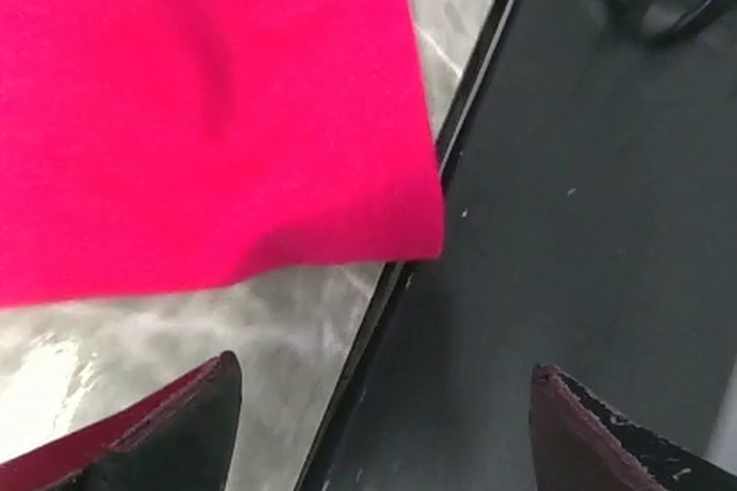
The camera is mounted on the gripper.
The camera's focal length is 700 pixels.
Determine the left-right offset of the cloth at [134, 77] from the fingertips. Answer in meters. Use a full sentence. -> Centering the tool tip on the cloth at [134, 77] calls for a sideways translation of 0.071 meters left.
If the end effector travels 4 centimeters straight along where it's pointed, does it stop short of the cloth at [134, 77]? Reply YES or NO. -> YES
